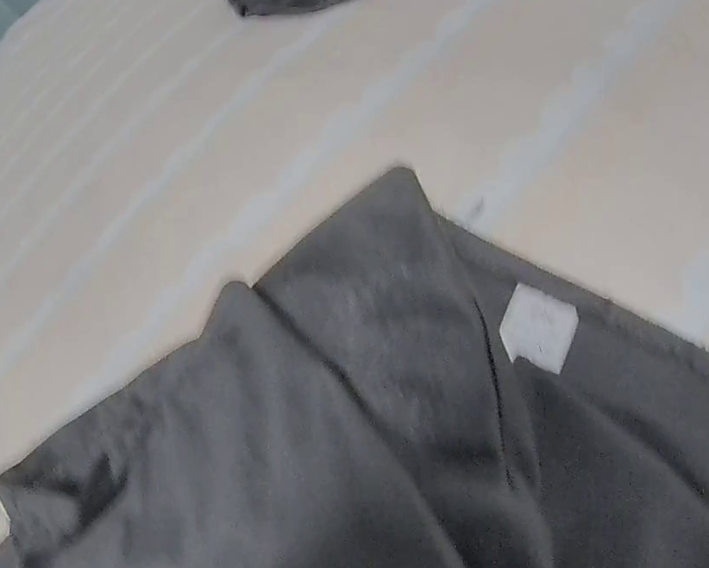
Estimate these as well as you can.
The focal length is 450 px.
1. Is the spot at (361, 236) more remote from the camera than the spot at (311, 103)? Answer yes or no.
No
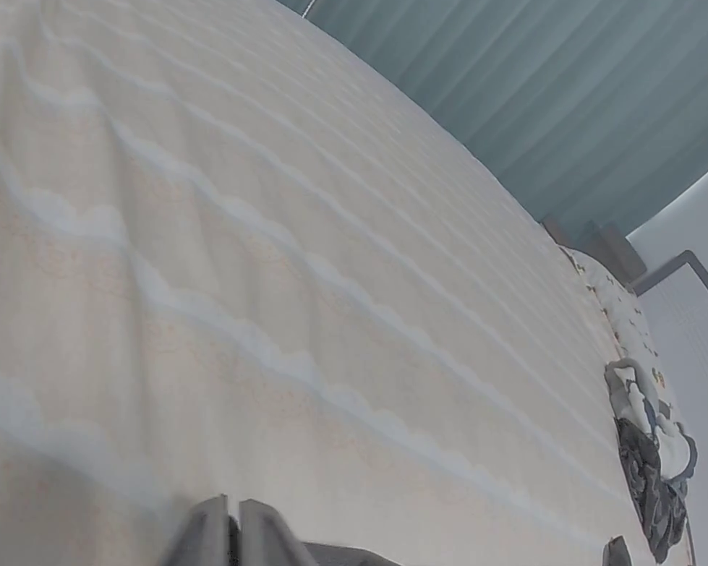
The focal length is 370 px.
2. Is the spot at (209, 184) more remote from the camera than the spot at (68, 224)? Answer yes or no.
Yes
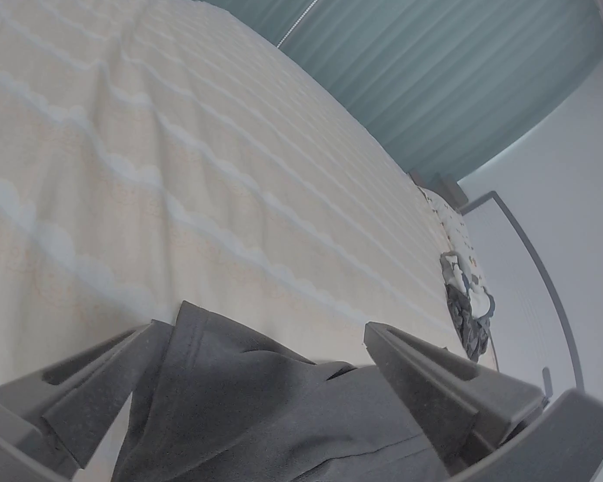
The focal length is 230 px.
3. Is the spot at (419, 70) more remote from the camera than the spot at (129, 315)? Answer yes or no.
Yes
